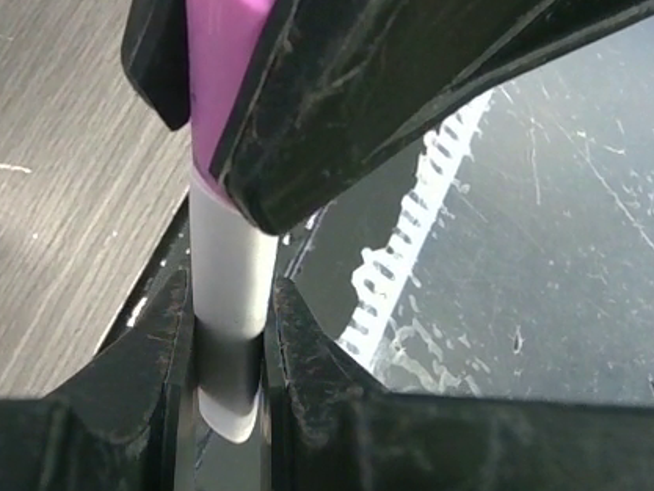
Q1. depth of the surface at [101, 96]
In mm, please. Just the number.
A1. 268

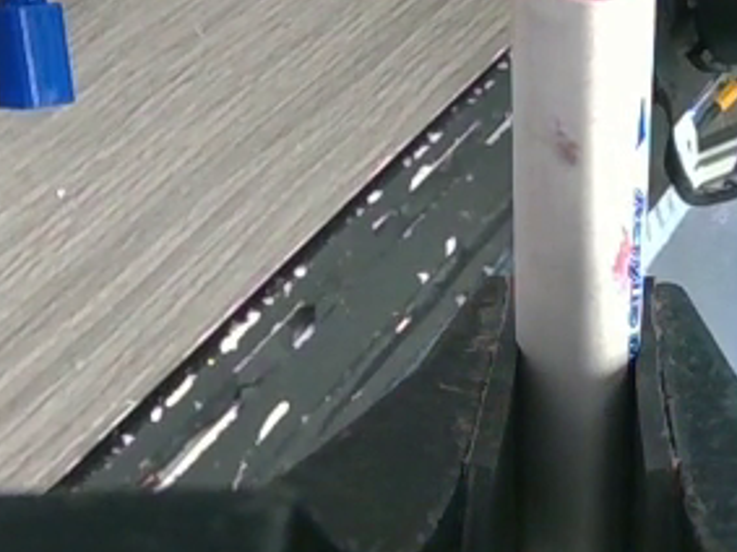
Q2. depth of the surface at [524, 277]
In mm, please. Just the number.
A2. 106

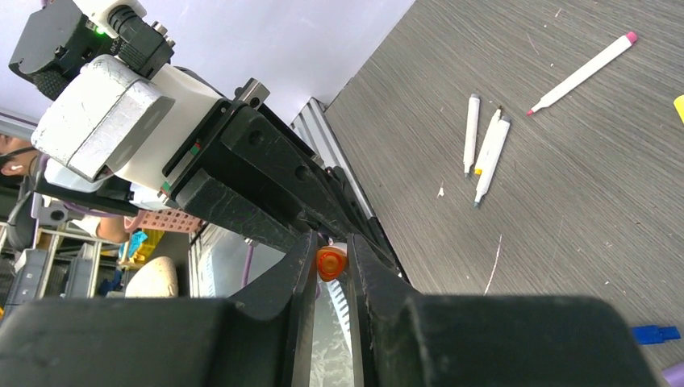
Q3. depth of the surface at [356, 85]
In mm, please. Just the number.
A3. 645

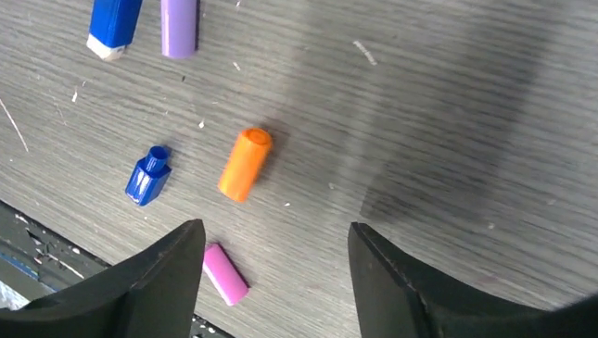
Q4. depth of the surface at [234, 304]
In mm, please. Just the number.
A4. 196

